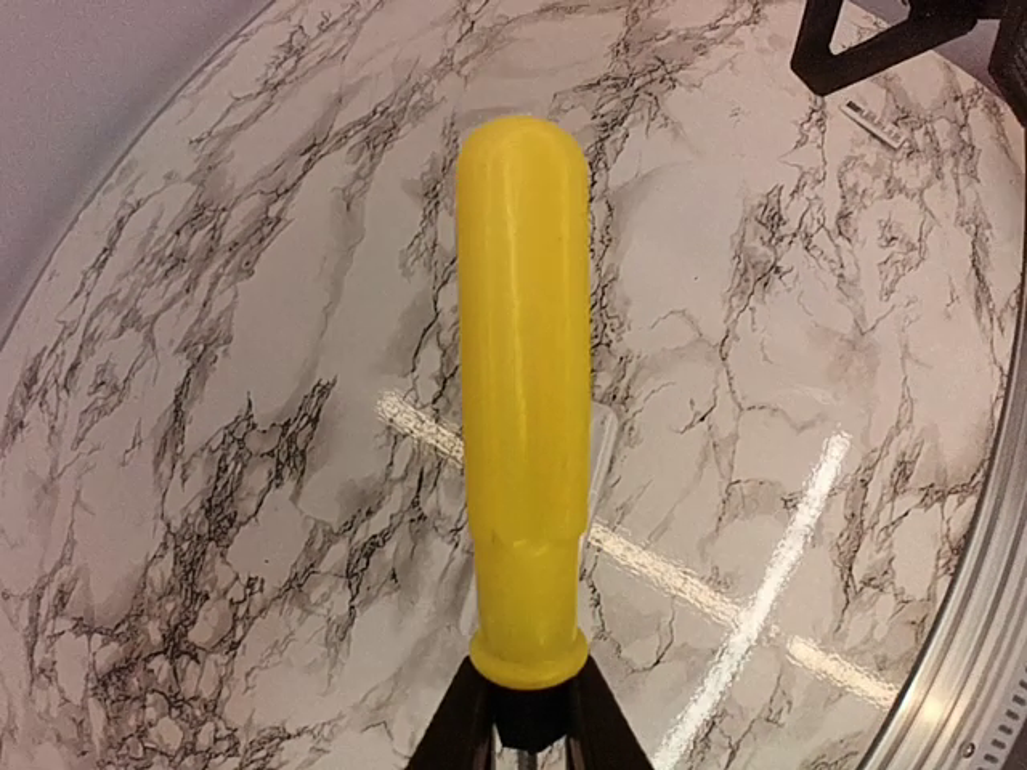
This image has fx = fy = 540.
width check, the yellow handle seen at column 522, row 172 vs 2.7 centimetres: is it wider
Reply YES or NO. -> NO.
